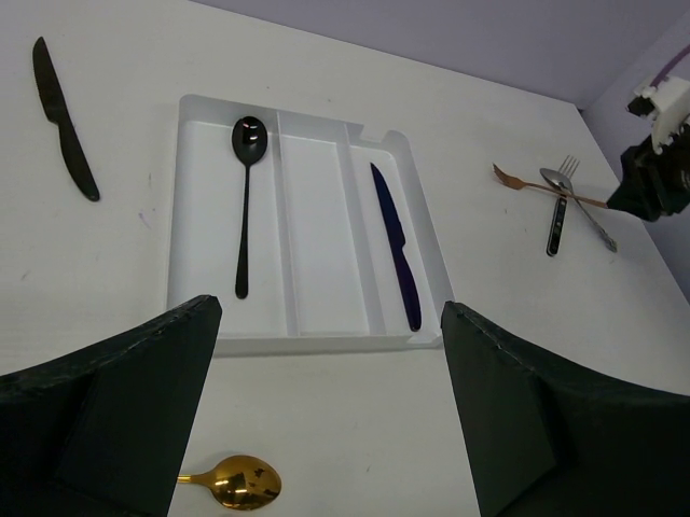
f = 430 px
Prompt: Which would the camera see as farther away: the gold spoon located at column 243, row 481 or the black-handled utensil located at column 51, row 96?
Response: black-handled utensil

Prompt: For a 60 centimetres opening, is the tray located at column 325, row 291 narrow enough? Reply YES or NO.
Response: YES

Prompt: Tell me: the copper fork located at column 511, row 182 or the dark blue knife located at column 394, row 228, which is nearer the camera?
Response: dark blue knife

